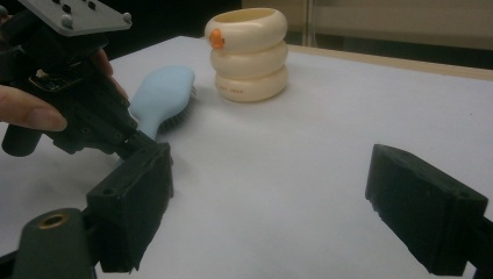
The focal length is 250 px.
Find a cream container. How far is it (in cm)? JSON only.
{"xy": [245, 31], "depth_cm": 28.0}
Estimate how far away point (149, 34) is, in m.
0.735
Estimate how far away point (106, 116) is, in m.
0.200
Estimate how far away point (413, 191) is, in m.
0.075
